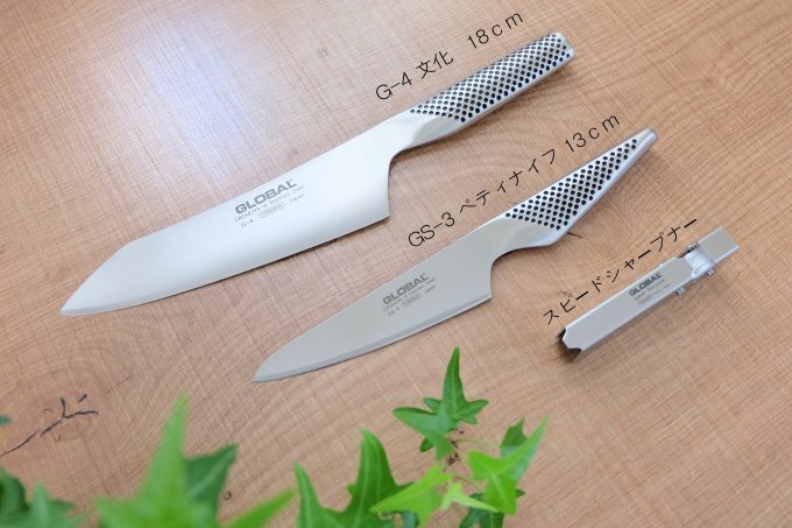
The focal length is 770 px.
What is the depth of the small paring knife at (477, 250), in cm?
39.5
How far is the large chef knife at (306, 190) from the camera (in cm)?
41.0
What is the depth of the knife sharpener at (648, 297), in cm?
38.4
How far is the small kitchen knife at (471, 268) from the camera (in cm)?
39.5
